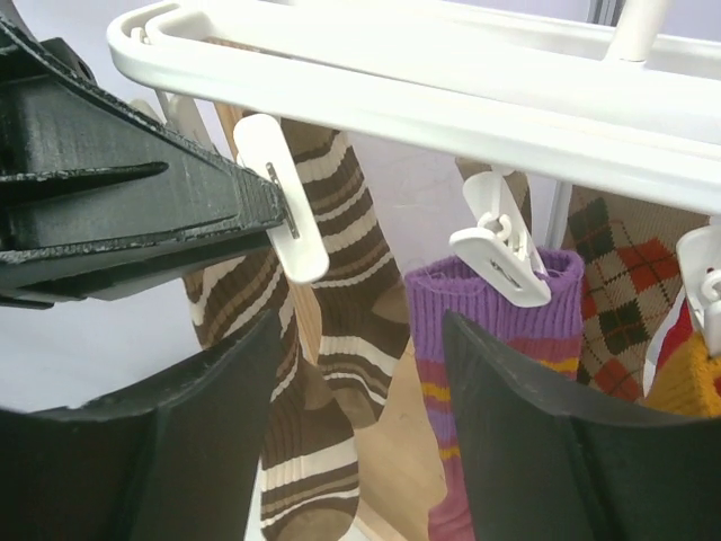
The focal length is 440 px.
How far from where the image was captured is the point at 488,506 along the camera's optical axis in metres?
0.098

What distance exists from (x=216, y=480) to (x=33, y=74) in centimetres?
12.1

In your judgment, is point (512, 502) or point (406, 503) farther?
point (406, 503)

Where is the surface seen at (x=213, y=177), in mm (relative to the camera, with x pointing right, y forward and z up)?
(-43, 128, 29)

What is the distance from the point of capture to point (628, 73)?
0.154 m

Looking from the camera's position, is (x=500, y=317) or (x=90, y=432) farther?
(x=500, y=317)

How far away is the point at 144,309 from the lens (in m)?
0.591

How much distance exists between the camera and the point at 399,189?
2.003ft

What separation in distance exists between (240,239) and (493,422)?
0.285 feet

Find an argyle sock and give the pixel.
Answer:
[620, 282]

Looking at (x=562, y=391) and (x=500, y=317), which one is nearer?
(x=562, y=391)

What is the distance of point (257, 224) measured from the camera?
127 mm

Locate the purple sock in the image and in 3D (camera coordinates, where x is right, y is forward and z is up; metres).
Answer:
(498,317), at (0.055, 0.178, -0.017)

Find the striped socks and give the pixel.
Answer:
[338,293]

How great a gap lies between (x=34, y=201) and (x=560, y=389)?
136 millimetres

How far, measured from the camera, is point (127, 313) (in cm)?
58.5

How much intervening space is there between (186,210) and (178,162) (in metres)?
0.015

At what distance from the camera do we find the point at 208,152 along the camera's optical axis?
0.128 metres

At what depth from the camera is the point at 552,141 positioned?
4.82 inches

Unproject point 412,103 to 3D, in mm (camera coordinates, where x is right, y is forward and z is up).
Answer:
(15, 129, 51)
